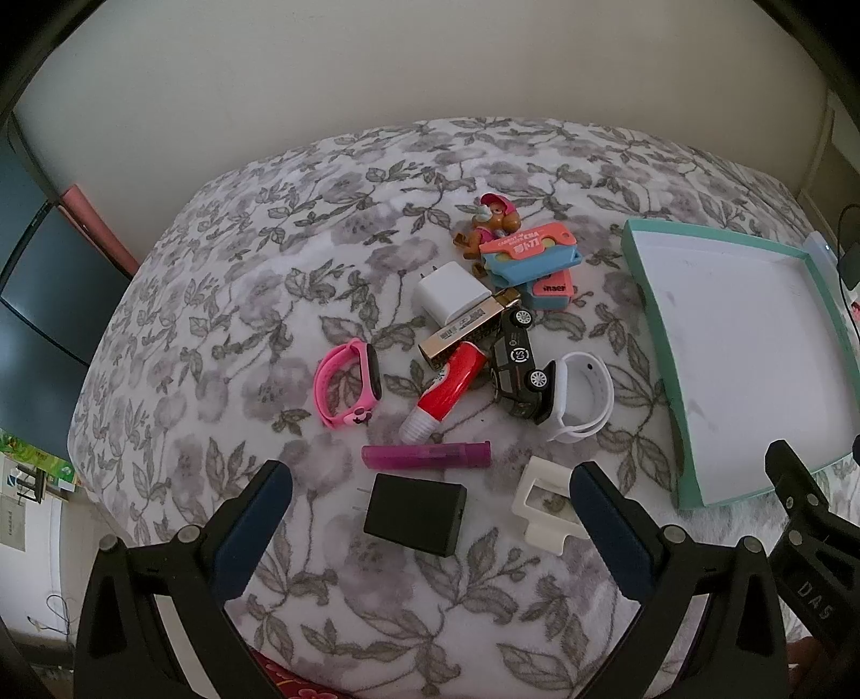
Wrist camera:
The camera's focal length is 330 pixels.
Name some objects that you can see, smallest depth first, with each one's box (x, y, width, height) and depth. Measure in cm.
1. white plastic holder: [512, 456, 78, 100], 15.5 cm
2. black box: [363, 474, 104, 83], 16.7 cm
3. black toy car: [490, 306, 65, 117], 18.3 cm
4. purple marker: [361, 441, 130, 29], 18.8 cm
5. white watch: [539, 351, 75, 93], 20.5 cm
6. red tube: [399, 342, 87, 102], 20.7 cm
7. pink wristband: [313, 338, 69, 91], 21.6 cm
8. beige rectangular box: [419, 288, 101, 81], 22.2 cm
9. white power adapter: [415, 261, 76, 66], 23.1 cm
10. brown toy figurine: [454, 193, 67, 67], 25.2 cm

